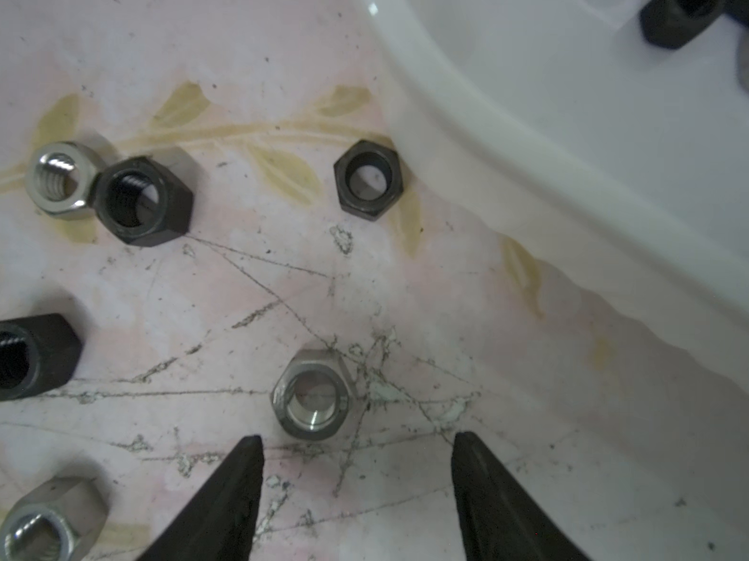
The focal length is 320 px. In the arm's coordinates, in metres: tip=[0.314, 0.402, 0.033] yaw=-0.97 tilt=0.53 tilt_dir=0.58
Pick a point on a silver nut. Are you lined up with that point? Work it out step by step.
Silver nut: pixel (53, 524)
Spot straight below the gripper: (356, 433)
Error right in the image ≈ -0.093 m
Error up in the image ≈ -0.022 m
Image right, in the arm's axes = (cos(yaw), sin(yaw)) = (cos(-0.97), sin(-0.97)) = (0.565, -0.825)
Image up, in the arm's axes = (-sin(yaw), cos(yaw)) = (0.825, 0.565)
Move = error right * image right + error up * image up = -0.093 * (0.565, -0.825) + (-0.022) * (0.825, 0.565) = (-0.071, 0.064) m
Target = tip + move = (0.314, 0.402) + (-0.071, 0.064) = (0.243, 0.466) m
Length of the move = sqrt((-0.071)^2 + 0.064^2) = 0.096 m
Lined up (within 0.02 m)? 0.096 >= 0.02, so no
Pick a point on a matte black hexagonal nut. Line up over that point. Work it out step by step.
Matte black hexagonal nut: pixel (142, 201)
Spot straight below the gripper: (356, 433)
Error right in the image ≈ -0.074 m
Error up in the image ≈ 0.073 m
Image right, in the arm's axes = (cos(yaw), sin(yaw)) = (cos(-0.97), sin(-0.97)) = (0.565, -0.825)
Image up, in the arm's axes = (-sin(yaw), cos(yaw)) = (0.825, 0.565)
Move = error right * image right + error up * image up = -0.074 * (0.565, -0.825) + 0.073 * (0.825, 0.565) = (0.018, 0.102) m
Target = tip + move = (0.314, 0.402) + (0.018, 0.102) = (0.332, 0.504) m
Length of the move = sqrt(0.018^2 + 0.102^2) = 0.104 m
Lined up already (within 0.02 m)? 0.104 >= 0.02, so no
